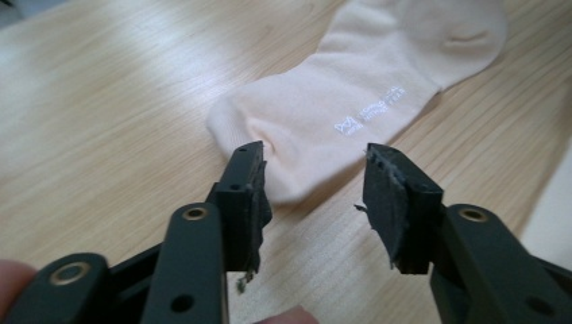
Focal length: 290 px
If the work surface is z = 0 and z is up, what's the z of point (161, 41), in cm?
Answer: 0.0
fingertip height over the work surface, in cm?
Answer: 2.2
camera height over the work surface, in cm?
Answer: 11.7
